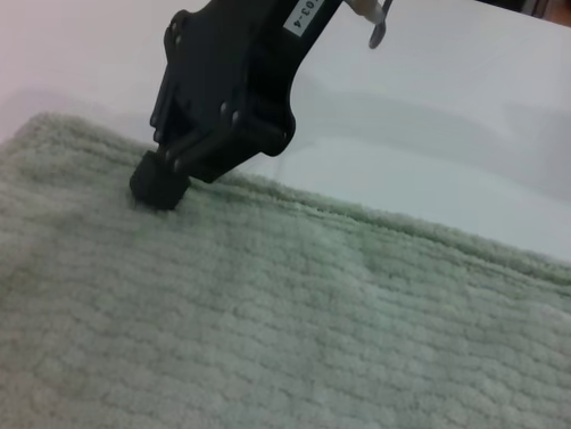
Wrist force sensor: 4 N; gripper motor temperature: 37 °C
What depth would a depth sensor at the camera report for the spot at pixel (561, 320)? Tell me briefly. It's roughly 11.2 inches from the lens.
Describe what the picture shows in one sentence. A black robotic gripper is touching a pale green ribbed towel near its edge, on a white surface.
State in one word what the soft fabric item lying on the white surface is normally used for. Drying
What's the extra depth of the spot at pixel (416, 277) beyond the spot at pixel (305, 426)? Tell me briefly. About 2.7 inches further away.
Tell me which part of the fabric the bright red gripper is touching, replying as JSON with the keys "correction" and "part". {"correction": "the gripper is black, not bright red", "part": "near its edge"}
Please determine how far apart the towel at (295, 353) and the spot at pixel (155, 143) are. Tell me briefly. Just about 5.7 inches.
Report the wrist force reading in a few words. 4 N
